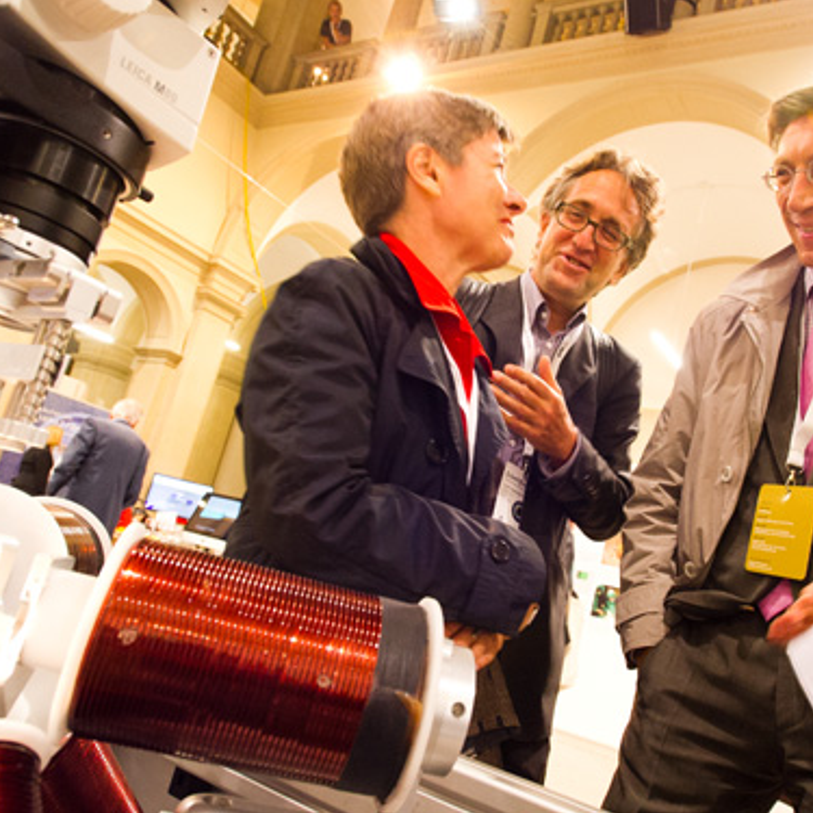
depth of point (165,614) (mm) = 564
spatial distance the copper coil at (235,664) to point (243,644) (mm) = 12
the copper coil at (235,664) camera depth (mm) = 571
